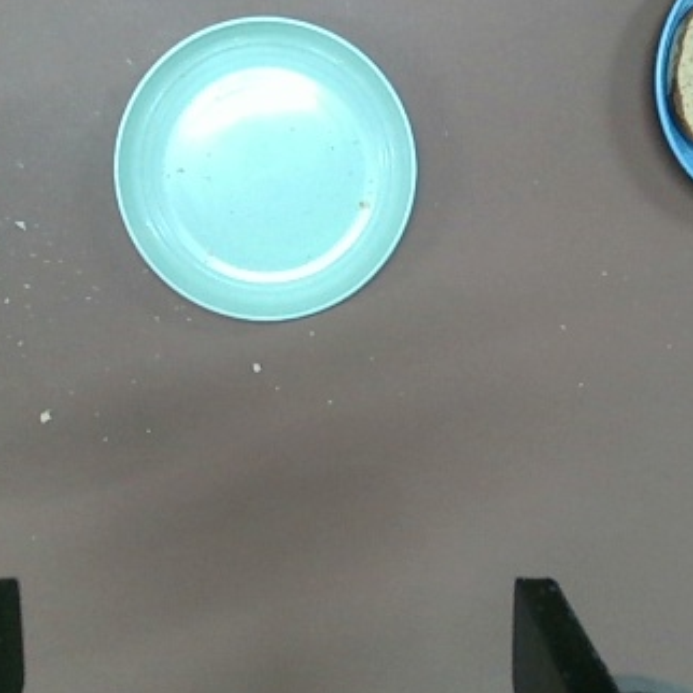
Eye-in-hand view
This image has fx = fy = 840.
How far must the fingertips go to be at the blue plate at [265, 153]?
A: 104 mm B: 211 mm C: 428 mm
C
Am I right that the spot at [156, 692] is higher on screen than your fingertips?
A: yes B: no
B
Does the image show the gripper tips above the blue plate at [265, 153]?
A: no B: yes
A
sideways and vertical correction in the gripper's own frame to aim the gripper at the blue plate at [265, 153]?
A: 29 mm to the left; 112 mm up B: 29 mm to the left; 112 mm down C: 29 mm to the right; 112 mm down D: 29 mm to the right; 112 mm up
A
